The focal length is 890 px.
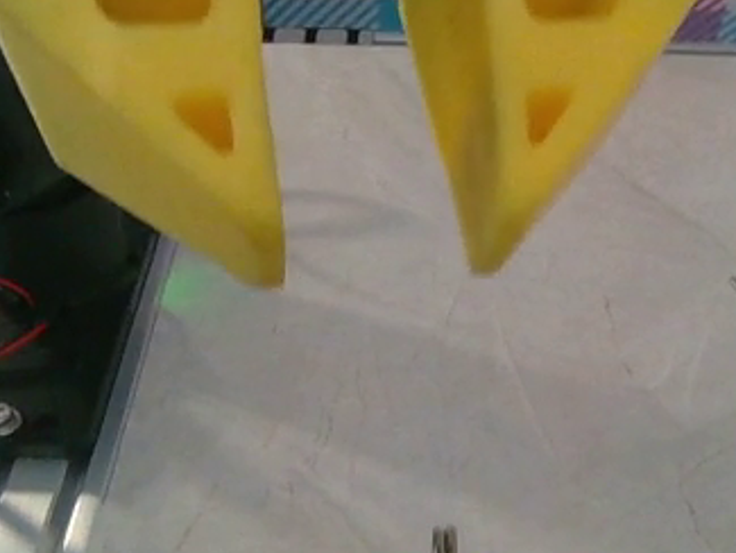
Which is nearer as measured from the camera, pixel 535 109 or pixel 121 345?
pixel 535 109

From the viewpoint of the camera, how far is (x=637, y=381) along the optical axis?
387 mm

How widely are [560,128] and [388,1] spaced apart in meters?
0.604

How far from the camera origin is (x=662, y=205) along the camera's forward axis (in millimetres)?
473

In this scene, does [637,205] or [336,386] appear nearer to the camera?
[336,386]

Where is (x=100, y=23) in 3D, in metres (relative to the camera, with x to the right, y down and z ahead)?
(-0.025, -0.023, 0.084)

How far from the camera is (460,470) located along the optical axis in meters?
0.357

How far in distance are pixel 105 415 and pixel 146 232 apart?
0.330 ft

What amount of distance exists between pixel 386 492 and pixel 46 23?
0.950ft

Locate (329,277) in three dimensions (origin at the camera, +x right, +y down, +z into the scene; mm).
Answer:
(-18, 1, 435)

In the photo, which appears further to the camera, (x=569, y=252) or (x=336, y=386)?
(x=569, y=252)

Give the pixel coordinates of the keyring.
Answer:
(440,547)

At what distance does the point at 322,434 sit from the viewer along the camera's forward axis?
0.370m

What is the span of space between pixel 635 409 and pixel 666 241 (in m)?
0.114

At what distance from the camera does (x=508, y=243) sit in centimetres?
9.4

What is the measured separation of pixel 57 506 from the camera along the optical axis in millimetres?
349

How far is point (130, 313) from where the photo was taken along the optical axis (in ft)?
1.356

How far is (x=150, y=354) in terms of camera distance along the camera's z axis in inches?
15.84
